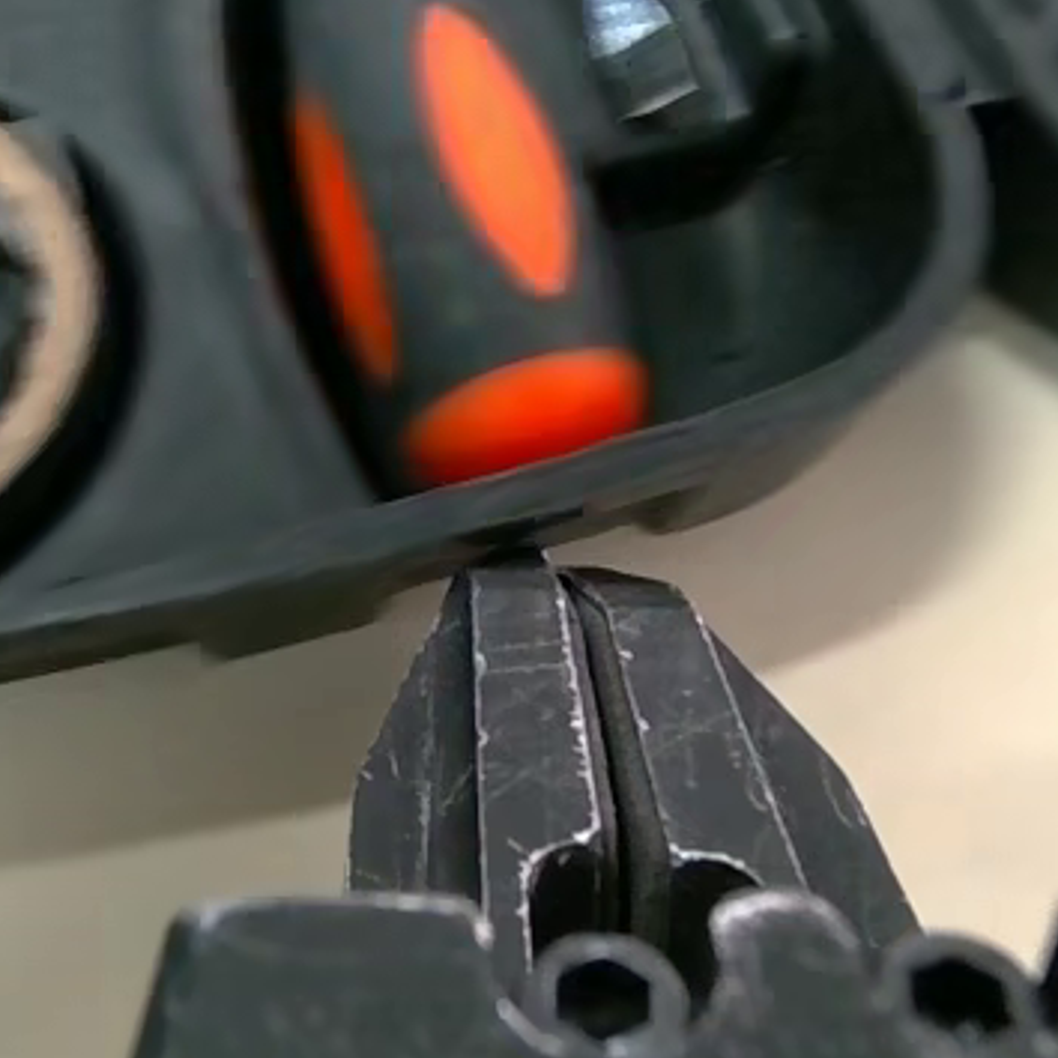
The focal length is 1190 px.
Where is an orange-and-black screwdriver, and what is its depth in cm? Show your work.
Pixel: (443, 198)
Endpoints: (299, 185), (538, 108)
Apparent size = √((538 - 299)² + (185 - 108)²) = 251 px
Physical size ≈ 2.5 cm
Distance from the camera = focal length × physical size / apparent size = 1190 × 2.5 / 251 = 11.9 cm
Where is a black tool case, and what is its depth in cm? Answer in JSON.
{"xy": [889, 144], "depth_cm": 11.9}
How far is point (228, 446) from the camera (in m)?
0.105
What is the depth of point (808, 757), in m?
0.071
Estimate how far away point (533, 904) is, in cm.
6.2
